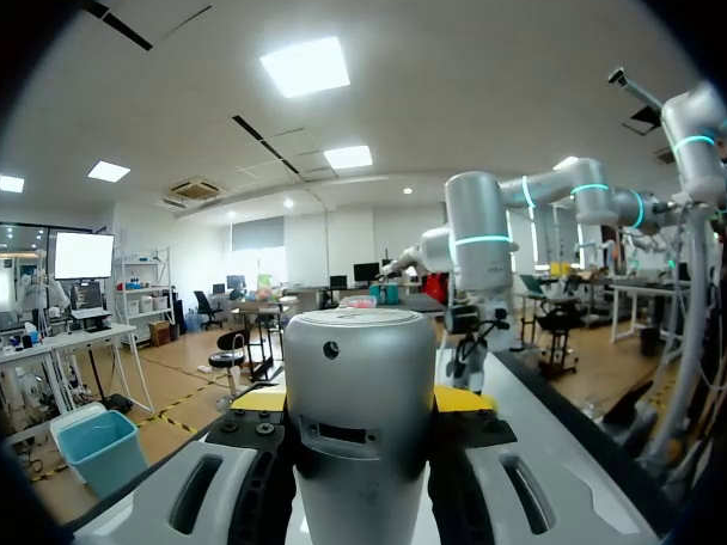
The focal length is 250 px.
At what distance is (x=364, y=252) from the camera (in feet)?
17.655

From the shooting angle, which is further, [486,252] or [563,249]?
[563,249]

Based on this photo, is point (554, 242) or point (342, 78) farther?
point (554, 242)

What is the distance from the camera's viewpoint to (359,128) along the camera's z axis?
2548 millimetres

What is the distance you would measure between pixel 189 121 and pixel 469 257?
9.120 feet

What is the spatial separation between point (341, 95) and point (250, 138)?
1.203m

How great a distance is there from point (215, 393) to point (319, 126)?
2927 mm

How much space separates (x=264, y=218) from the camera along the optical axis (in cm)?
541.5

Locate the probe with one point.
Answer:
[360,355]

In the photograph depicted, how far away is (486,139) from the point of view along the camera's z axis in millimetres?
2657

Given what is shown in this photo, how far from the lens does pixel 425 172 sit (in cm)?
388.7

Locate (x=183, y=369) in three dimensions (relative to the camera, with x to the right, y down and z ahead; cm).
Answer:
(-216.9, 115.4, 231.2)

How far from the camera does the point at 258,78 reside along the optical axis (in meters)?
1.475

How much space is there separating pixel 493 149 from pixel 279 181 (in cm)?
337.9

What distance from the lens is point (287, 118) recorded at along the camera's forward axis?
85.96 inches

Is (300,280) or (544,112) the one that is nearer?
(544,112)

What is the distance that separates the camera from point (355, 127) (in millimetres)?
2512

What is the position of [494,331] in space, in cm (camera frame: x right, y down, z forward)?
(19.2, 8.6, 32.9)
